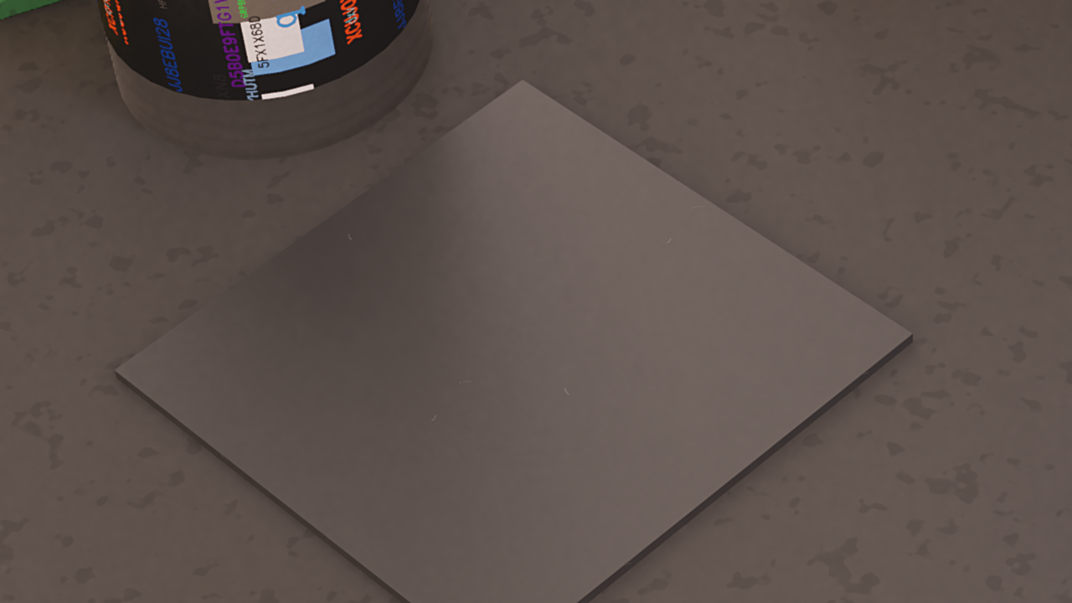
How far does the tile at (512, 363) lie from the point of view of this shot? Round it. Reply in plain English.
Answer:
Somewhere near 64 centimeters.
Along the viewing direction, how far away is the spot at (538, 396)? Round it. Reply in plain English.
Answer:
It's 63 centimeters away.
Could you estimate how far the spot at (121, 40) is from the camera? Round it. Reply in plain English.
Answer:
It's roughly 68 centimeters from the lens.
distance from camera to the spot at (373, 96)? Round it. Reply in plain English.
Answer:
About 68 centimeters.
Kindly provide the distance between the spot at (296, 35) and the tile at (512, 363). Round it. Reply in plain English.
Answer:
Estimated: 7 centimeters.
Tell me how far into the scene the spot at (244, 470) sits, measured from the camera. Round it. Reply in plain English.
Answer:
Close to 63 centimeters.
